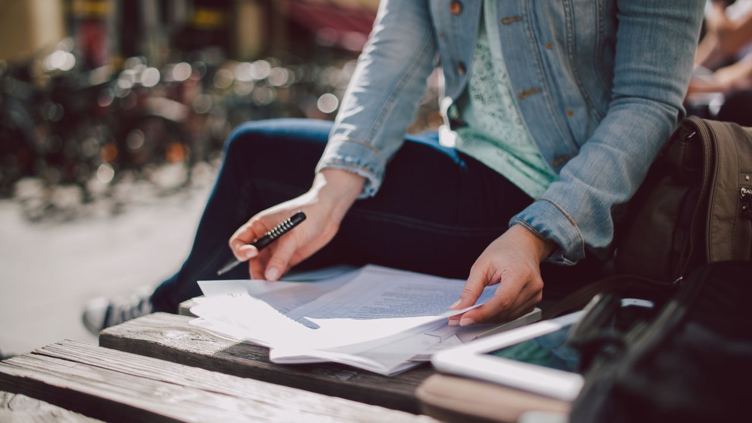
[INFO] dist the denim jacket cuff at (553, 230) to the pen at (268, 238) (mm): 365
